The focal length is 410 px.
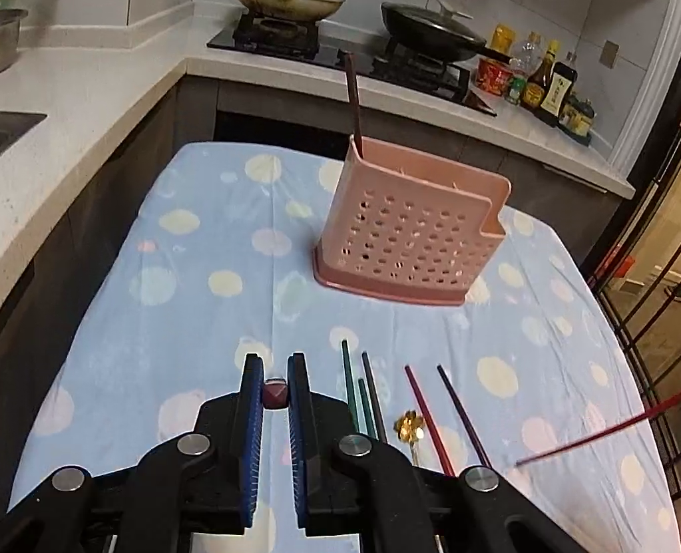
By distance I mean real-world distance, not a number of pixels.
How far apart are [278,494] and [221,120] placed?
2.656 feet

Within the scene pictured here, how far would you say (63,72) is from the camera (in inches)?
21.45

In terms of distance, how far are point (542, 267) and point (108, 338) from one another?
1.968 feet

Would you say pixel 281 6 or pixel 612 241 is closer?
pixel 281 6

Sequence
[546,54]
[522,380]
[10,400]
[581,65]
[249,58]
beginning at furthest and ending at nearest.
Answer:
[581,65], [546,54], [249,58], [522,380], [10,400]

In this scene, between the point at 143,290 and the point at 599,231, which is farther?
the point at 599,231

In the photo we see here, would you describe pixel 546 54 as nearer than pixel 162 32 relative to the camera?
No

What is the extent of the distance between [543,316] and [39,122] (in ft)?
2.37

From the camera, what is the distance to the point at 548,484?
32.3cm

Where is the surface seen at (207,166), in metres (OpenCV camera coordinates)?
(-0.179, -0.150, 0.523)

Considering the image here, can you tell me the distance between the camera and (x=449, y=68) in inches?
44.25

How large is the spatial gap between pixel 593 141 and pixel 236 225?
133.6 centimetres

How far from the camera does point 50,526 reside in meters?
0.04

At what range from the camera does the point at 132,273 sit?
0.35m

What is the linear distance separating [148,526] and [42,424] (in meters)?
0.27

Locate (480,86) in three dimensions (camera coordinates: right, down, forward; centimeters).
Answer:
(50.0, -63.1, 123.4)

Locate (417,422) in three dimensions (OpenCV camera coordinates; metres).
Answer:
(0.068, 0.123, 0.329)

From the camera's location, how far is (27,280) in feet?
0.98

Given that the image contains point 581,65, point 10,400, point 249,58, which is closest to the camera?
point 10,400

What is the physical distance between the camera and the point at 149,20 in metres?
0.75

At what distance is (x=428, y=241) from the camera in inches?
15.44

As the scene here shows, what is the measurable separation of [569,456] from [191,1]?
1.49 m

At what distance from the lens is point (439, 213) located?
0.37 meters
